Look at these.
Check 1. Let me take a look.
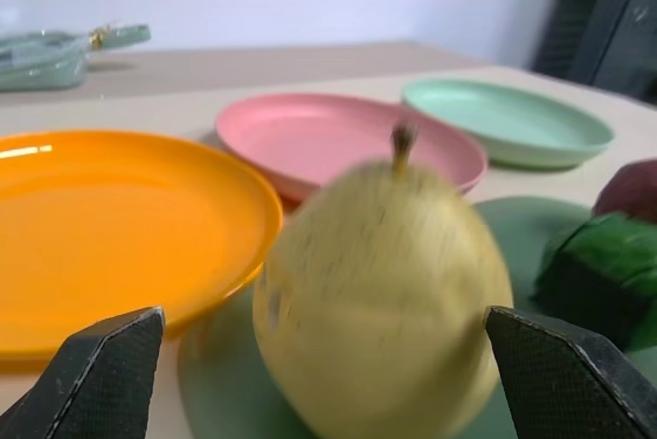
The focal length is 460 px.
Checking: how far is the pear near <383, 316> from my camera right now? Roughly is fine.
10cm
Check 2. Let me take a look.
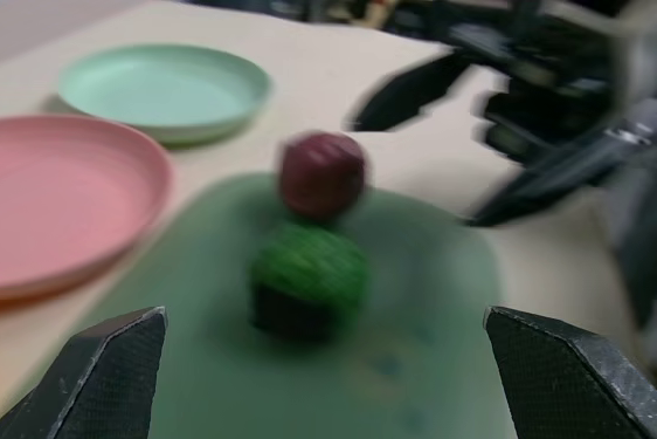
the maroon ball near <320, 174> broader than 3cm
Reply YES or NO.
YES
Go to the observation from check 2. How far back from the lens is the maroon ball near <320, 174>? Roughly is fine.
27cm
